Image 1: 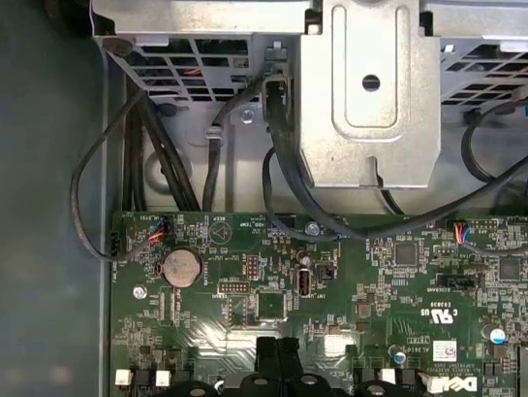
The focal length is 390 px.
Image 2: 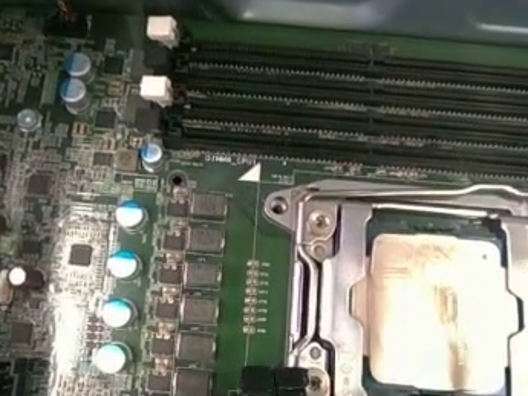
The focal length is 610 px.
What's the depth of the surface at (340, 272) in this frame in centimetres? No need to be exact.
18

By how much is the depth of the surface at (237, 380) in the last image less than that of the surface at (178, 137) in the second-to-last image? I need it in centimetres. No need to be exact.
5

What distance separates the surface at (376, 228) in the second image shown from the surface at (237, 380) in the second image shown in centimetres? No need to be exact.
6

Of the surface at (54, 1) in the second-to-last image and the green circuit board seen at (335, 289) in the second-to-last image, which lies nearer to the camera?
surface at (54, 1) in the second-to-last image

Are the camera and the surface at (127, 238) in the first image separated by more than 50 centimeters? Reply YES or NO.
NO.

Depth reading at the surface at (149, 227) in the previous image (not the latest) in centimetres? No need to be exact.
21

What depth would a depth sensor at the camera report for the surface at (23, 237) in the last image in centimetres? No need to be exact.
18

